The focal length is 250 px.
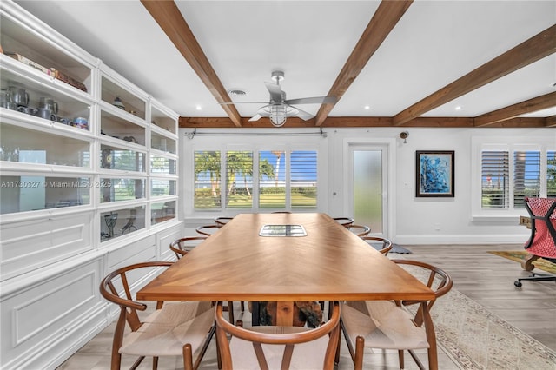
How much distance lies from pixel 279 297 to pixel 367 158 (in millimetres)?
4567

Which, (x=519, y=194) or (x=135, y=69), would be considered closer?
(x=135, y=69)

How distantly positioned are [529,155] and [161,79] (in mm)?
6892

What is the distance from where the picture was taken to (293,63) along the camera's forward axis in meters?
2.64

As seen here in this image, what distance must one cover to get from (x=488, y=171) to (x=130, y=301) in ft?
20.9

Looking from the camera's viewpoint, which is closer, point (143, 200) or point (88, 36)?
point (88, 36)

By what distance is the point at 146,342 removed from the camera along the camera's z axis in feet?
3.99

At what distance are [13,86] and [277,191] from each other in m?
3.85

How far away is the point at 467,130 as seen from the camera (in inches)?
198

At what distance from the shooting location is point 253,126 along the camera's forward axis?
497 centimetres

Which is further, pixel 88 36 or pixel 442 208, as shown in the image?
pixel 442 208

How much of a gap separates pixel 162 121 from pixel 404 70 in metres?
3.43

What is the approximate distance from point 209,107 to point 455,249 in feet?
16.8

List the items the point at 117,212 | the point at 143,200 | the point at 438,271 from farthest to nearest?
1. the point at 143,200
2. the point at 117,212
3. the point at 438,271

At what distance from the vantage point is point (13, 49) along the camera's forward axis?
1.70 m

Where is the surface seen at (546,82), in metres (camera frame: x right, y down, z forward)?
(3.41, -1.31, 3.16)

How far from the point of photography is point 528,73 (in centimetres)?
292

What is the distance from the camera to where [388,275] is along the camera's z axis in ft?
3.96

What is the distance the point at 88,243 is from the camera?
211cm

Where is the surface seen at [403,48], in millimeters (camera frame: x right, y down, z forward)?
(1188, -1294, 2348)

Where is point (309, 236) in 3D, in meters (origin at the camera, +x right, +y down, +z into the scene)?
(0.26, 0.42, 2.04)

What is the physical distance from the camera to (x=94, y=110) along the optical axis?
2.17m

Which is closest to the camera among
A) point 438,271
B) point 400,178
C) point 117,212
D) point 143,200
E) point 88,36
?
point 438,271
